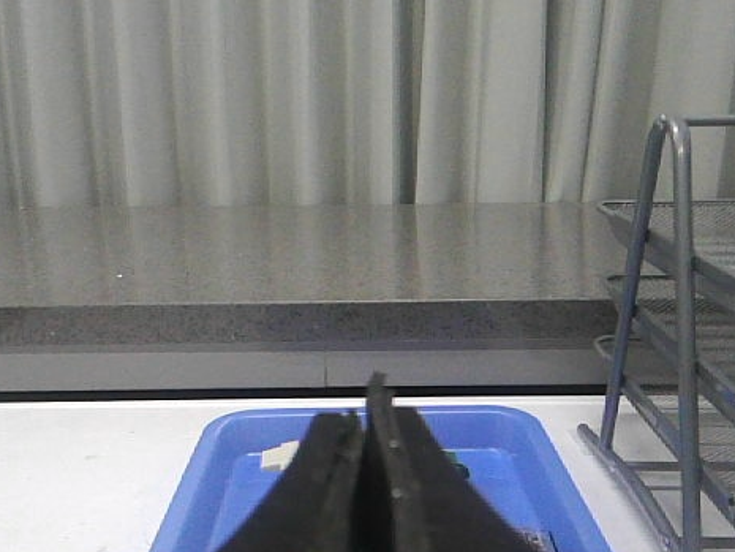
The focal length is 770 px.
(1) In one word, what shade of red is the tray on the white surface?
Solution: Blue
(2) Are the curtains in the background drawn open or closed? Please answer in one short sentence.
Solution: The curtains are drawn closed.
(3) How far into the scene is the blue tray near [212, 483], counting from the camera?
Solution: That's 0.5 m.
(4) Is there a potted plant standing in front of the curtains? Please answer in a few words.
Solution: No, there is not.
